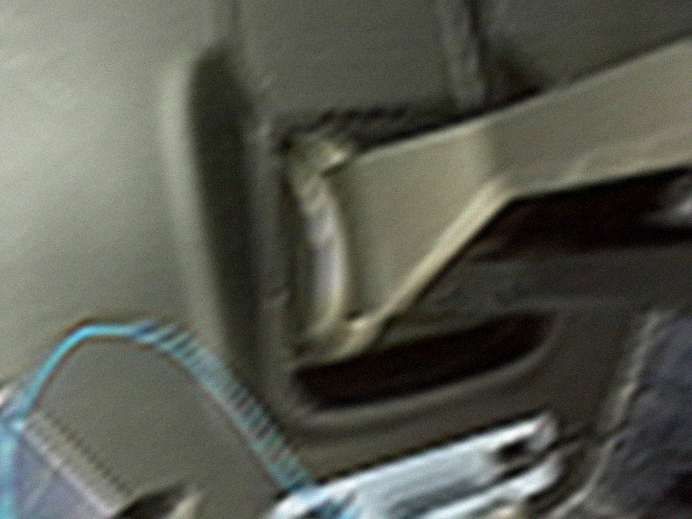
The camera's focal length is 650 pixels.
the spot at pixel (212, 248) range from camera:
36.8 cm.
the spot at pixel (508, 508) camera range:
47.8 cm.
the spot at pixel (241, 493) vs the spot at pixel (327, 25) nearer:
The spot at pixel (241, 493).
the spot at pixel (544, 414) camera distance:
48.7 cm.
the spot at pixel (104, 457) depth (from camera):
35.7 cm.
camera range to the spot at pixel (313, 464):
40.2 cm.
